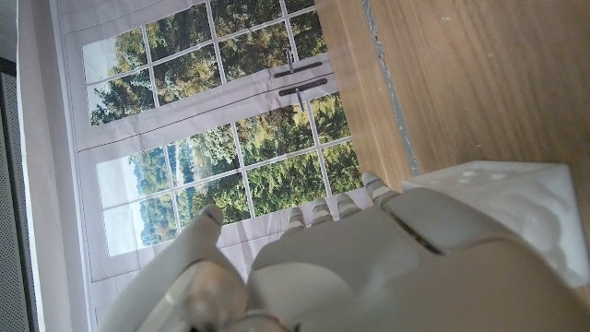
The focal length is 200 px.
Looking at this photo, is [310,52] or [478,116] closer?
[478,116]

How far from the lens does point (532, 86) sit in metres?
0.10

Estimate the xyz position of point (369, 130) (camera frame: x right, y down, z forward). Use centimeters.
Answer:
(13.6, -6.4, 35.5)

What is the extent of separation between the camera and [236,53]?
21.36 inches

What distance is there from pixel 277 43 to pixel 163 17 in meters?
0.34

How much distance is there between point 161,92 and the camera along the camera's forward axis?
562 mm

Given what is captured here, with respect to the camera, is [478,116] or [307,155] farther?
[307,155]

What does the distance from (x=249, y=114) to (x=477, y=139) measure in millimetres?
466

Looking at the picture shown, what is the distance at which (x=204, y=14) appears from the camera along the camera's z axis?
562mm

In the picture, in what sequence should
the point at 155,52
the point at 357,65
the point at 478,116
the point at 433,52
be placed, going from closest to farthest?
the point at 478,116 < the point at 433,52 < the point at 357,65 < the point at 155,52

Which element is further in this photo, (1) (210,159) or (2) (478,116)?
(1) (210,159)

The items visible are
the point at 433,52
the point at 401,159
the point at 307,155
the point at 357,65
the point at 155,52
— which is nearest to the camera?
the point at 433,52

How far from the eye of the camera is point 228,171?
525mm

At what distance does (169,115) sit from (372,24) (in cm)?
52.7

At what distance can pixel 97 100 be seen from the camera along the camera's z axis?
1.896ft

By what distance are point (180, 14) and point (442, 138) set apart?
69.7cm

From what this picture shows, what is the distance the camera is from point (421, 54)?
17.3cm

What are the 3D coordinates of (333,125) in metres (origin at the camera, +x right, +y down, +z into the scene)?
(0.106, -0.103, 0.510)

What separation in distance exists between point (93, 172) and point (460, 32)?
0.78 metres

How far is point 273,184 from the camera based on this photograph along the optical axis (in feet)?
1.68

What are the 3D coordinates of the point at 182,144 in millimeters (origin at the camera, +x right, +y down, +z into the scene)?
(-285, -65, 543)

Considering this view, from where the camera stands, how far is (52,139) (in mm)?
581
